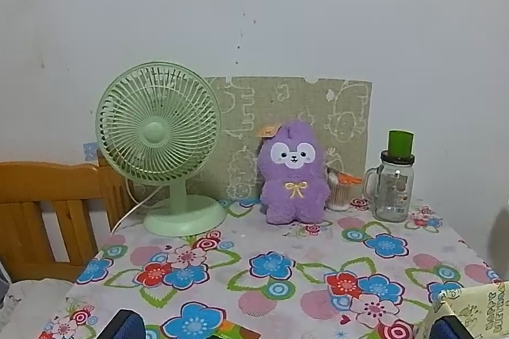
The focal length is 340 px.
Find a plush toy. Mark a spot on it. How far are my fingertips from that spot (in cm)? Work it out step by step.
Where the fingertips would meet: pixel (285, 304), depth ≈ 13.1 cm
Plush toy: pixel (293, 177), depth ≈ 67.1 cm
Forward = object depth - fingertip depth = 67.1 - 13.1 = 54.0 cm
Right of the fingertips ≈ 1.6 cm
Down from the fingertips ≈ -10.8 cm
Total distance = sqrt(forward^2 + right^2 + down^2) = sqrt(54.0^2 + 1.6^2 + (-10.8)^2) = 55.1 cm
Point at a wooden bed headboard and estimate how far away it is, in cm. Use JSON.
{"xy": [10, 205], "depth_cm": 72.0}
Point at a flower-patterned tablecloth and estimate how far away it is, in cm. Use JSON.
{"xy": [282, 272], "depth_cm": 53.1}
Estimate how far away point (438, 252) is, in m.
0.59
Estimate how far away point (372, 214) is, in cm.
73.6
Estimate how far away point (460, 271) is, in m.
0.53
